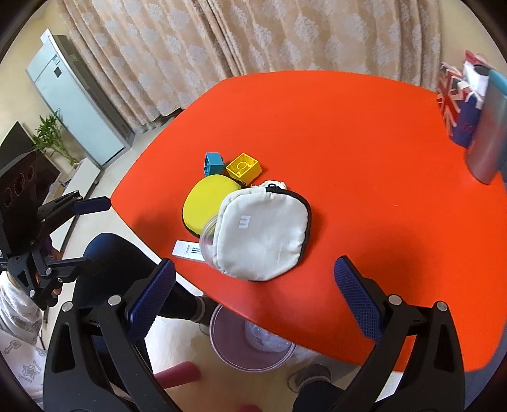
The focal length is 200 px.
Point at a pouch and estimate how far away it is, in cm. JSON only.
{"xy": [262, 234], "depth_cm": 15.2}
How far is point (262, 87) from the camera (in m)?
0.410
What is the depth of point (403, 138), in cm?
20.9
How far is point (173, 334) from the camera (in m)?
0.600
